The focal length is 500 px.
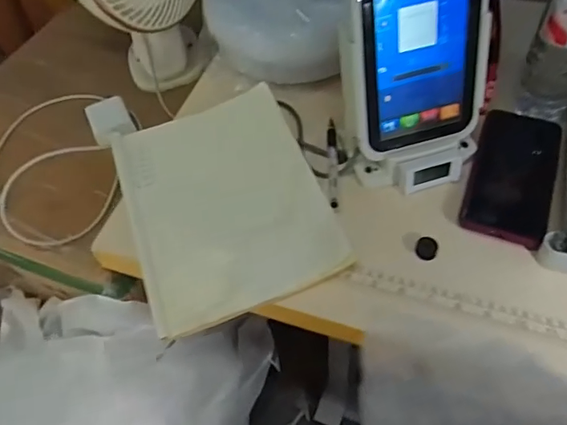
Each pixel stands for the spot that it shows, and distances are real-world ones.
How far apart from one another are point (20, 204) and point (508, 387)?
555mm

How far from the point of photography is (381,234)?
492mm

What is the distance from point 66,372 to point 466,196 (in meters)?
0.500

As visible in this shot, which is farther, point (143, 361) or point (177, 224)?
point (143, 361)

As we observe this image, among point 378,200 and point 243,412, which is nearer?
point 378,200

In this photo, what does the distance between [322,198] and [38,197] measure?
0.354 m

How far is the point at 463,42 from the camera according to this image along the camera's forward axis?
0.461m

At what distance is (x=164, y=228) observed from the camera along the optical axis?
512mm

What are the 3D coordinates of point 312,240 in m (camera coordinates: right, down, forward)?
(0.028, 0.027, 0.477)

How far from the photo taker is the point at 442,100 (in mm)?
491

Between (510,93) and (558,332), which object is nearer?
(558,332)

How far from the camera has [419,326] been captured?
40.7 cm

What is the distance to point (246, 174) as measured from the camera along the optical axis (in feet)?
1.776

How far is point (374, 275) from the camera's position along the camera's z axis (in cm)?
47.1

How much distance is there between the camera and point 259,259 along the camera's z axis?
0.484 metres

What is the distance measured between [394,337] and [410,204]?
0.484 ft

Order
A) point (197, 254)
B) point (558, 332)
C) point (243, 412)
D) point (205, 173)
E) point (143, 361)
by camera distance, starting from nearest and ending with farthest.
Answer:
1. point (558, 332)
2. point (197, 254)
3. point (205, 173)
4. point (143, 361)
5. point (243, 412)

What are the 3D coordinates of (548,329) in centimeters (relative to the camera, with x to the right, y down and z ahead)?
(22.9, 10.0, 42.8)

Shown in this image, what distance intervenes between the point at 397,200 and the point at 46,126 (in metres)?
0.505

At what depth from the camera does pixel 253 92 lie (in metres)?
0.585

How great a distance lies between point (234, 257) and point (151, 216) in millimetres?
101

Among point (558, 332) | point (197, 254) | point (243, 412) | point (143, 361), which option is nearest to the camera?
point (558, 332)

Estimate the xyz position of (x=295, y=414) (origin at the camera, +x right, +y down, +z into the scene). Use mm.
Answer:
(26, 442, 1097)
